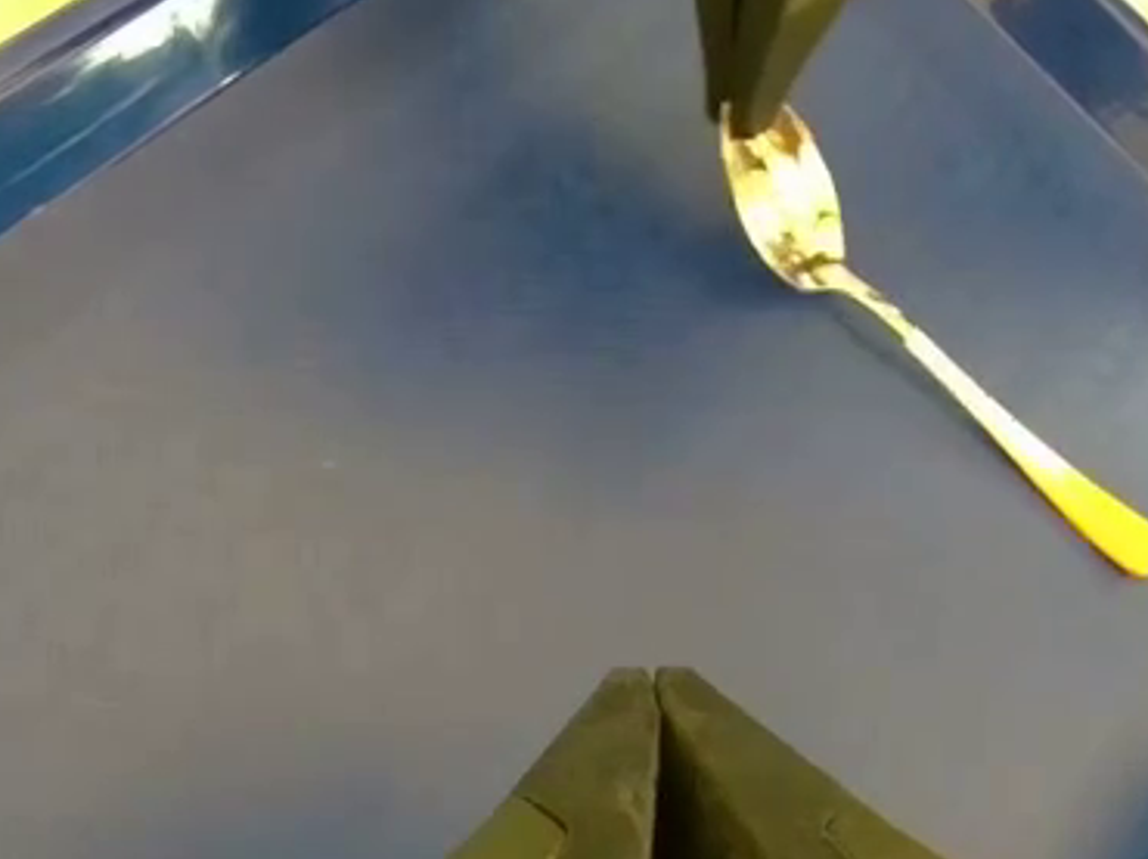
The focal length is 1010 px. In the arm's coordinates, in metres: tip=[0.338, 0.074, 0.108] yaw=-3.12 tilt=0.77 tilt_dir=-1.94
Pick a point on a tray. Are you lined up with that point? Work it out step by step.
Tray: at (125, 606)
Going straight down, the gripper lands at: (427, 801)
Error right in the image ≈ -0.061 m
Error up in the image ≈ 0.034 m
Image right, in the arm's axes = (cos(yaw), sin(yaw)) = (cos(-3.12), sin(-3.12)) = (-1.000, -0.022)
Image up, in the arm's axes = (-sin(yaw), cos(yaw)) = (0.022, -1.000)
Move = error right × image right + error up × image up = -0.061 × (-1.000, -0.022) + 0.034 × (0.022, -1.000) = (0.062, -0.033) m
Goal = tip + move = (0.338, 0.074) + (0.062, -0.033) = (0.400, 0.041) m
Distance to move = √(0.062² + (-0.033)²) = 0.070 m
Lined up (within 0.02 m)? 0.070 ≥ 0.02, so no
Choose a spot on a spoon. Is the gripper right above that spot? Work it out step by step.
Spoon: at (780, 184)
Going straight down, the gripper lands at: (427, 801)
Error right in the image ≈ 0.075 m
Error up in the image ≈ 0.148 m
Image right, in the arm's axes = (cos(yaw), sin(yaw)) = (cos(-3.12), sin(-3.12)) = (-1.000, -0.022)
Image up, in the arm's axes = (-sin(yaw), cos(yaw)) = (0.022, -1.000)
Move = error right × image right + error up × image up = 0.075 × (-1.000, -0.022) + 0.148 × (0.022, -1.000) = (-0.072, -0.150) m
Goal = tip + move = (0.338, 0.074) + (-0.072, -0.150) = (0.266, -0.076) m
Distance to move = √((-0.072)² + (-0.150)²) = 0.166 m
Lined up (within 0.02 m)? 0.166 ≥ 0.02, so no
